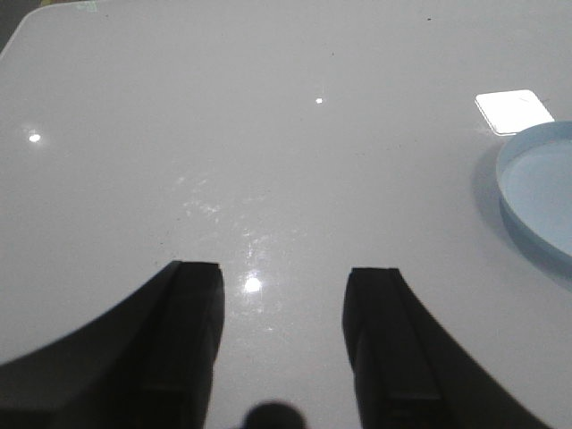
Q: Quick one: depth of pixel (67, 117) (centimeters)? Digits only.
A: 52.6
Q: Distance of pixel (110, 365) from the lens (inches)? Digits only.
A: 2.8
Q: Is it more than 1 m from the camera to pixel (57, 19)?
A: No
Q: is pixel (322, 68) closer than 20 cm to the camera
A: No
